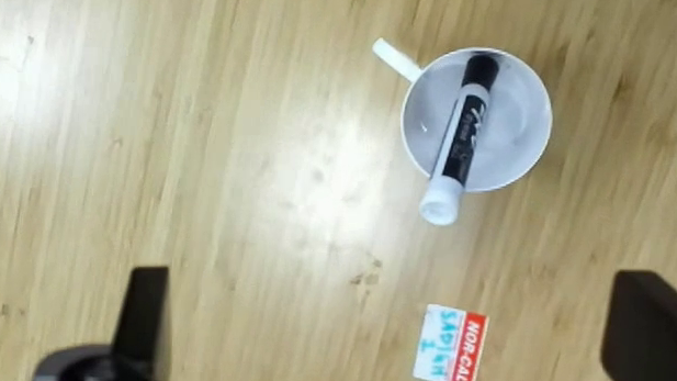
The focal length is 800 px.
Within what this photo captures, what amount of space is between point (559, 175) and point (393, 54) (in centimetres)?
12.2

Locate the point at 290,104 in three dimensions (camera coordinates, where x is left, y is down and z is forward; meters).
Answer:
(0.031, -0.053, 0.503)

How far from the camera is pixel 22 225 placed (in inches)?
21.24

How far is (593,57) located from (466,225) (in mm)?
120

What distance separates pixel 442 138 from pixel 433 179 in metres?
0.03

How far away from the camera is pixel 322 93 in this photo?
0.50 metres

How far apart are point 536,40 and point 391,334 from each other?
200mm

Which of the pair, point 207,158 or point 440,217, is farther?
point 207,158

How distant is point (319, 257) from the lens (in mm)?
518

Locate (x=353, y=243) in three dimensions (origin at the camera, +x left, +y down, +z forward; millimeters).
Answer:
(-9, 34, 514)

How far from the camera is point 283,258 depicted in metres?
0.52

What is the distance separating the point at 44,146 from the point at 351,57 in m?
0.21

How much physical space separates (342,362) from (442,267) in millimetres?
91

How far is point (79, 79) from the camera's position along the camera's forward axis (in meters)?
0.52

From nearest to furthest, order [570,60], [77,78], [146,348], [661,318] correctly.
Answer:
1. [146,348]
2. [661,318]
3. [570,60]
4. [77,78]

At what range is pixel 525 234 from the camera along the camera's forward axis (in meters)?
0.50

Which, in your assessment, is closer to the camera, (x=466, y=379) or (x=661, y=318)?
(x=661, y=318)

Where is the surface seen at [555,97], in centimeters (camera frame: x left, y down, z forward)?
(-12.5, -5.4, 48.8)

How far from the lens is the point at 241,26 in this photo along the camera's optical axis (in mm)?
498

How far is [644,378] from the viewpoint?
0.15 metres

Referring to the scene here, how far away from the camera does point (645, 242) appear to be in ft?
1.63

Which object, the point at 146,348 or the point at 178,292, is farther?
the point at 178,292

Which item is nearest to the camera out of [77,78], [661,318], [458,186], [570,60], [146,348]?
[146,348]
